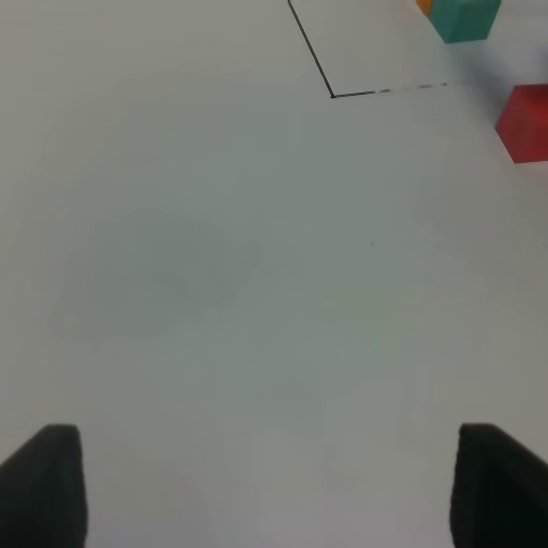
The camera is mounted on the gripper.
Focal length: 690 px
1. Where does the red block at pixel 544,120 sit, left or right, with respect to the gripper? Answer in a sentence.
To bring the tool in line with the red block at pixel 544,120, nudge it right.
2. How far forward until the jaws are level with the red block at pixel 544,120? Answer in a sentence.
Along the tool axis, the red block at pixel 544,120 sits beyond the tool tip by 14.6 inches.
